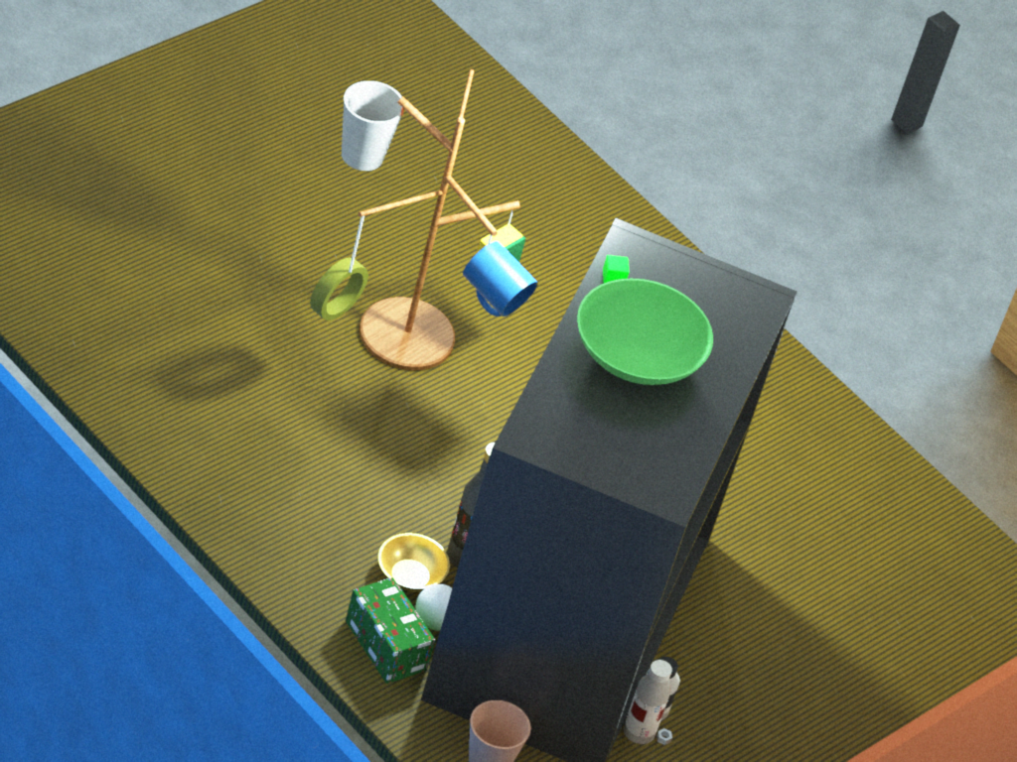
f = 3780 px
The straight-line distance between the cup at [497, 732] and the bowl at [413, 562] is 0.34 m.
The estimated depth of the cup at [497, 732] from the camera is 5.28 m.
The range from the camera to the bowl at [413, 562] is 5.50 m.
